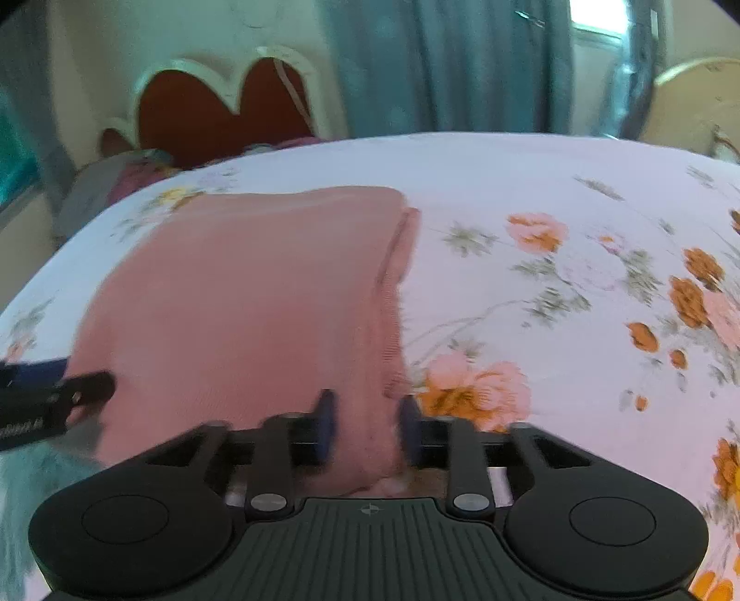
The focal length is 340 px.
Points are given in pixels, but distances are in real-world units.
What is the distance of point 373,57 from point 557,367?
48.60 inches

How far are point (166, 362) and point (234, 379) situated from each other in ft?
0.130

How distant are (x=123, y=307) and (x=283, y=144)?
1278mm

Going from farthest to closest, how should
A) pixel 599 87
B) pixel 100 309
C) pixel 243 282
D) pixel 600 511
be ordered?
1. pixel 599 87
2. pixel 100 309
3. pixel 243 282
4. pixel 600 511

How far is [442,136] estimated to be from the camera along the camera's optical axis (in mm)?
404

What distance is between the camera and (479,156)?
1.115 feet

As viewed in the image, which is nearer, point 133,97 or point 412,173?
point 412,173

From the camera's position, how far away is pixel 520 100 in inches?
37.87

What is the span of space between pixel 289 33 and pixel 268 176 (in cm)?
111.3

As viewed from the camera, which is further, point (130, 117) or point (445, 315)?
point (130, 117)

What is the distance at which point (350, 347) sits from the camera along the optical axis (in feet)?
0.443

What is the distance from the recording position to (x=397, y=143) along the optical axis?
0.400 m

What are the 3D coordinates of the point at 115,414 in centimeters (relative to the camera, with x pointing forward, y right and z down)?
(12.3, -11.7, 4.4)

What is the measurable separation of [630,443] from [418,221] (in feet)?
0.671

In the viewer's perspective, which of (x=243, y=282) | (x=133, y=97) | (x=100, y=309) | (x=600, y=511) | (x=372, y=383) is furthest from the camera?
(x=133, y=97)

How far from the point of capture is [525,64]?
84.9 centimetres

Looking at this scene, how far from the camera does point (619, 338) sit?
147 mm

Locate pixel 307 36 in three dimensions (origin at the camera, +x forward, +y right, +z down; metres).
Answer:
(0.978, -0.234, -1.081)

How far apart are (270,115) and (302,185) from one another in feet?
3.706

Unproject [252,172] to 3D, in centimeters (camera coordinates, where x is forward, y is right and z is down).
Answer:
(40.8, -15.4, -19.3)

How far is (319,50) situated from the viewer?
1.015 m

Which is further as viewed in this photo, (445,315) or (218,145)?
(218,145)

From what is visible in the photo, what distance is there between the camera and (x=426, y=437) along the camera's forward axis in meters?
0.091
